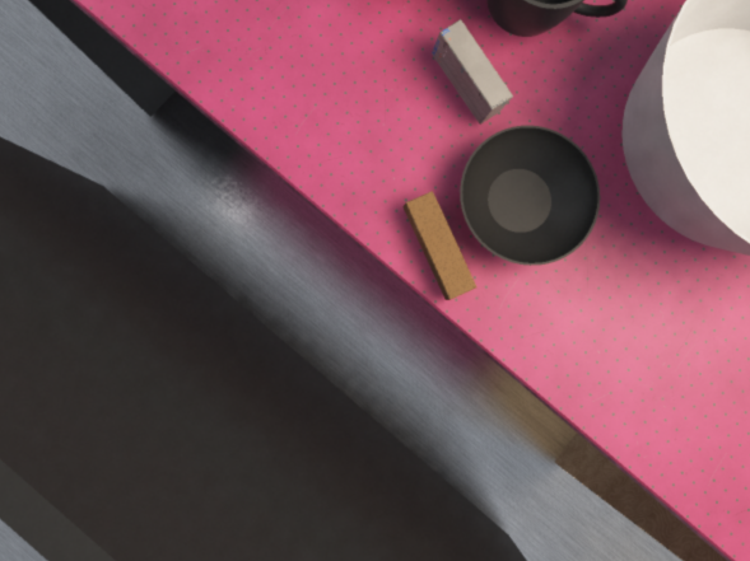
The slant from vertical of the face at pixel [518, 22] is 6°.
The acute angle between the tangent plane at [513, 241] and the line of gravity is 52°.
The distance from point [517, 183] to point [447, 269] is 102mm.
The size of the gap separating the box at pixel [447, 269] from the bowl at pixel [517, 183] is 15mm.
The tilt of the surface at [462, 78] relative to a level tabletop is 89°.
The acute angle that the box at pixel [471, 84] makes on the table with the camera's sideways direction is 57°.
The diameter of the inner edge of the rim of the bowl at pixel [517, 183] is 113mm.
